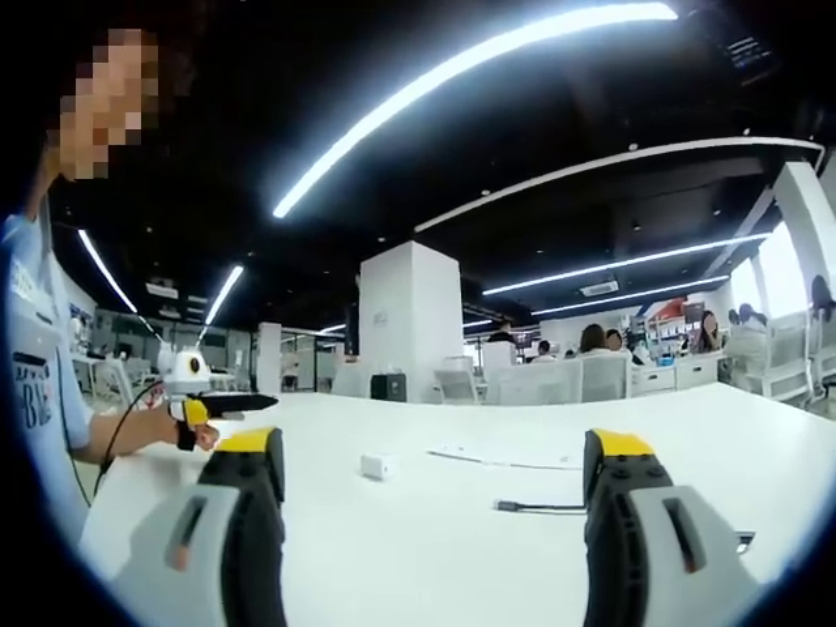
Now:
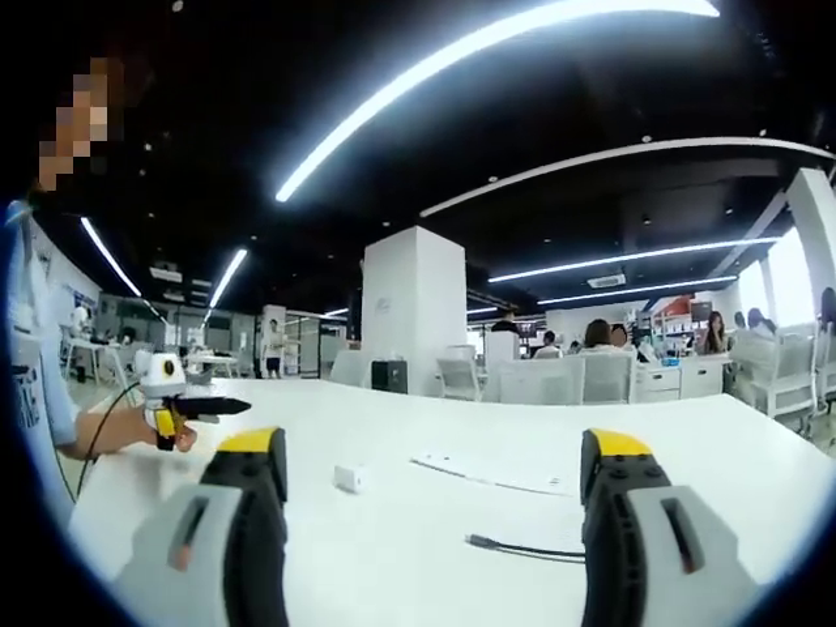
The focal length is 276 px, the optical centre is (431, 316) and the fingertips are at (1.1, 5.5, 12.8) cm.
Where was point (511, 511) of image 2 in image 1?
[528, 483]
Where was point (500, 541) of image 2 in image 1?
[525, 503]
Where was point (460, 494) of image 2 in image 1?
[477, 476]
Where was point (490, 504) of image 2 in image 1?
[507, 481]
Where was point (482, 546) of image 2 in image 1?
[508, 510]
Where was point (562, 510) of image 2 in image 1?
[573, 481]
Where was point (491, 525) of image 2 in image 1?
[511, 495]
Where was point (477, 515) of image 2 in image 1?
[498, 488]
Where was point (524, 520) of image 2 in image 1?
[540, 490]
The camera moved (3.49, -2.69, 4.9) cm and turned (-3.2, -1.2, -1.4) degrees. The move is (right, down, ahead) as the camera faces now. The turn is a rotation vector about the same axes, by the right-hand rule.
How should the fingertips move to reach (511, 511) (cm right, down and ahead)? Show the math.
Same point in image 1: (528, 483)
Lens distortion: too large to triangulate
Estimated depth ≈ 26.0 cm
Right of the camera ≈ 9.5 cm
Down from the camera ≈ 23.4 cm
From the fingertips = (right, down, depth) − fingertips = (9.5, 23.4, 26.0) − (1.1, 5.5, 12.8) = (8.4, 17.9, 13.2) cm
Would the fingertips close on that exact spot? no
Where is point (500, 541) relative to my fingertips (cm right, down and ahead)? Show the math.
Same point in image 1: (525, 503)
Lens distortion: too large to triangulate
Estimated depth ≈ 20.0 cm
Right of the camera ≈ 6.9 cm
Down from the camera ≈ 22.5 cm
From the fingertips = (right, down, depth) − fingertips = (6.9, 22.5, 20.0) − (1.1, 5.5, 12.8) = (5.8, 17.0, 7.2) cm
Would the fingertips close on that exact spot? no
